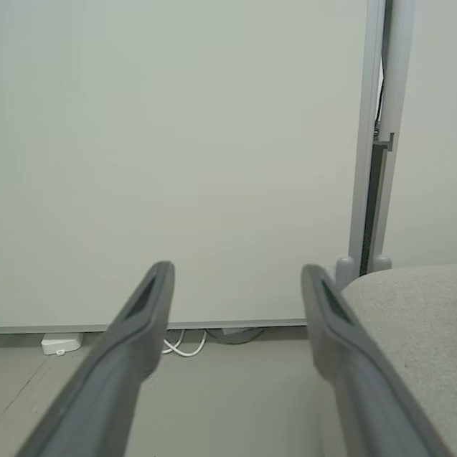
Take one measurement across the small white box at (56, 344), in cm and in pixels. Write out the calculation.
Actual size ≈ 9.7 cm
Endpoints: (41, 344), (80, 344)
Apparent size = 80 − 41 = 39 px
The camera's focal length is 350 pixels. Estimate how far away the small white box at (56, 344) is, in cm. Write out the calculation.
Depth = focal length × actual size ÷ apparent size = 350 × 9.7 ÷ 39 = 87.1 cm
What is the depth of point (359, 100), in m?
0.638
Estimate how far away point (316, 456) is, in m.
0.614
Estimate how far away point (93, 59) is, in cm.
62.1
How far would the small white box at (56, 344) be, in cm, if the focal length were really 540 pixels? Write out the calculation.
Depth = focal length × actual size ÷ apparent size = 540 × 9.7 ÷ 39 = 134.3 cm
